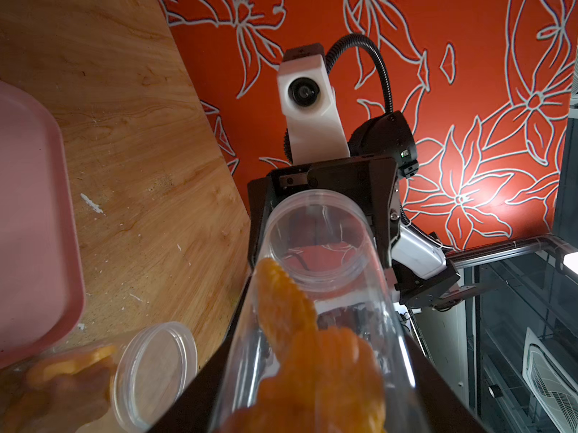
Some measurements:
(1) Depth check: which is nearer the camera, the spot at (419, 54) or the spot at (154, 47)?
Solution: the spot at (154, 47)
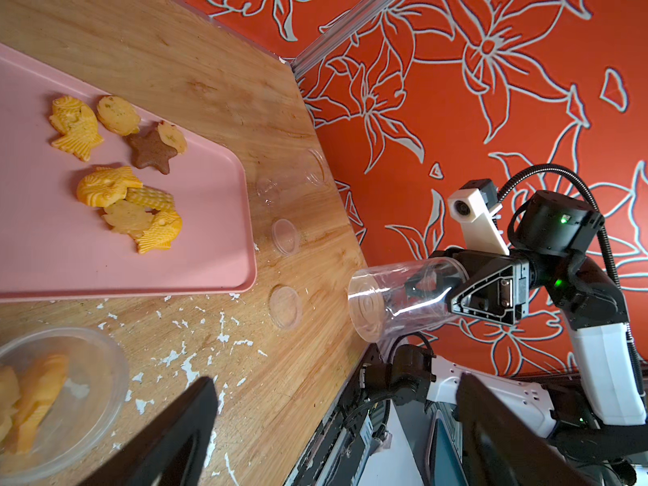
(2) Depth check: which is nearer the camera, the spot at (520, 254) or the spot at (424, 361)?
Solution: the spot at (520, 254)
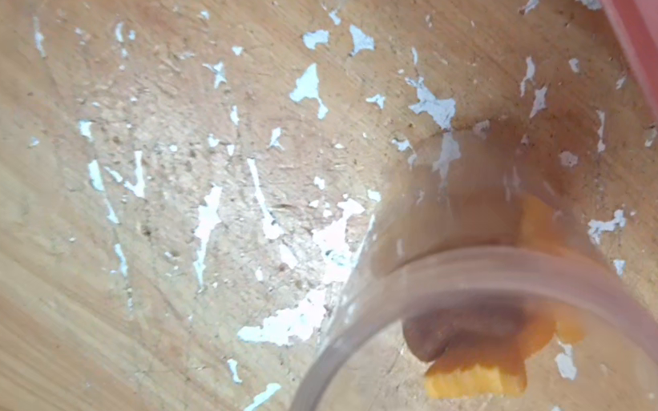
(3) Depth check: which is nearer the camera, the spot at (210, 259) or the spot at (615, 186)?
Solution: the spot at (615, 186)
